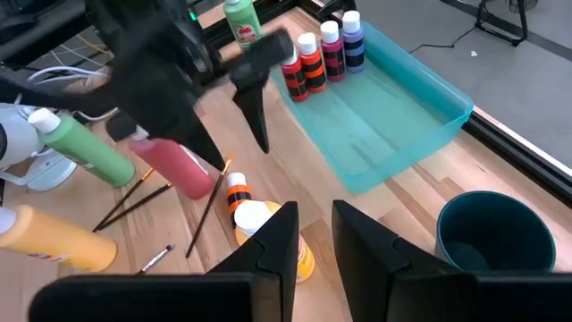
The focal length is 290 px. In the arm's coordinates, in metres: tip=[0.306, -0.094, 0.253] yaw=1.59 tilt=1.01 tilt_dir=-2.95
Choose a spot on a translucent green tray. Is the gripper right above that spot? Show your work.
Translucent green tray: at (421, 108)
Where the gripper would land: (366, 313)
Offset right in the picture ≈ 0.121 m
Offset up in the picture ≈ 0.270 m
Picture right, in the arm's axes = (cos(yaw), sin(yaw)) = (cos(1.59), sin(1.59)) = (-0.019, 1.000)
Picture up, in the arm's axes = (-sin(yaw), cos(yaw)) = (-1.000, -0.019)
Move = offset right × picture right + offset up × picture up = 0.121 × (-0.019, 1.000) + 0.270 × (-1.000, -0.019) = (-0.272, 0.116) m
Target = tip + move = (0.306, -0.094) + (-0.272, 0.116) = (0.034, 0.022) m
Length of the move = √((-0.272)² + 0.116²) = 0.296 m
Lined up (within 0.02 m)? 0.296 ≥ 0.02, so no
